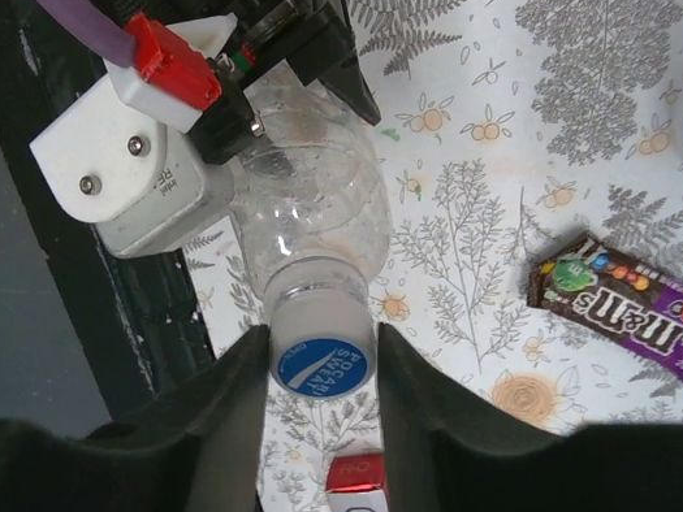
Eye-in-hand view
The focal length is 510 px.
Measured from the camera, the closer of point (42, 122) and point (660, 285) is point (660, 285).
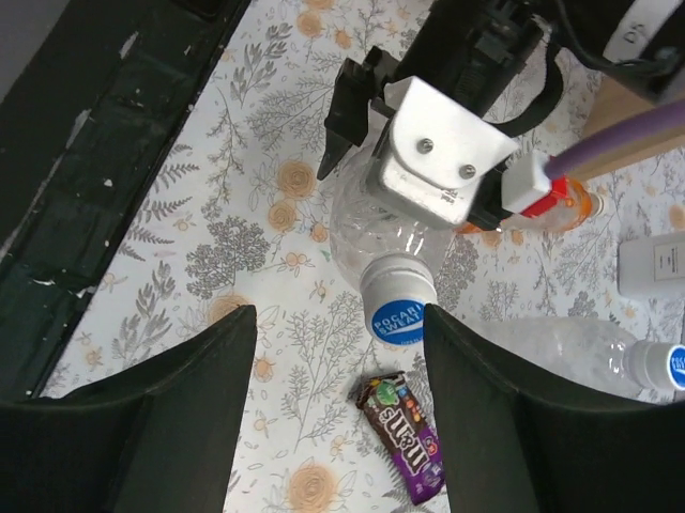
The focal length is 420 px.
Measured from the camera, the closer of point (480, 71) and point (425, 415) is point (480, 71).
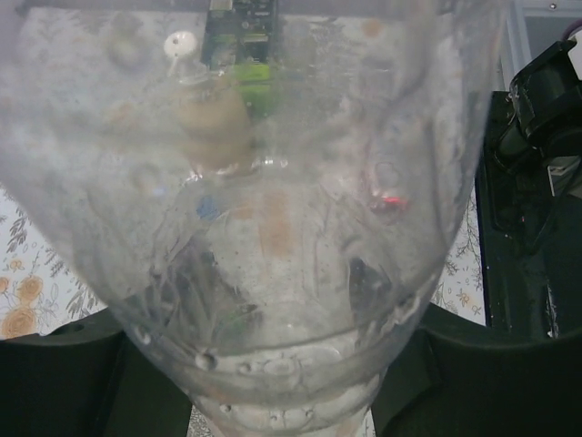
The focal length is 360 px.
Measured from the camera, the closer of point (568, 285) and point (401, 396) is point (401, 396).
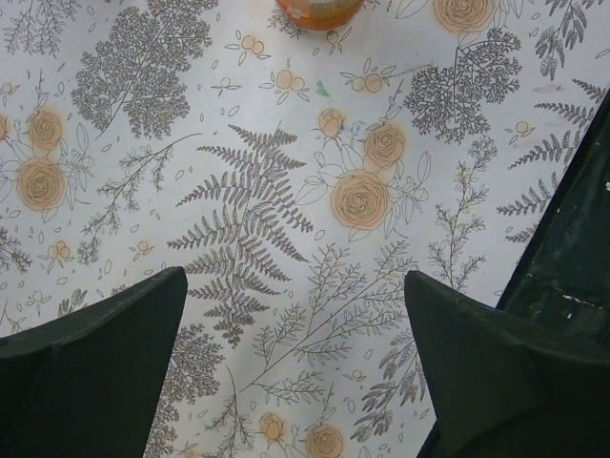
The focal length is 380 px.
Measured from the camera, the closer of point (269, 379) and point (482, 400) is point (482, 400).
